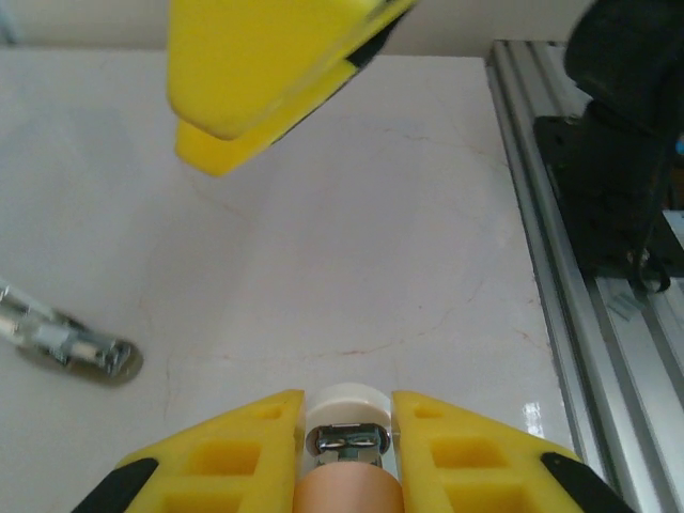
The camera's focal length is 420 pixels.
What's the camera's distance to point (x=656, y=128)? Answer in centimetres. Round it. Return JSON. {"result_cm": 26}
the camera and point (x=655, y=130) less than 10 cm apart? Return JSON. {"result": false}
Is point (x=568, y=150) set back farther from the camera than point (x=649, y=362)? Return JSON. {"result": true}
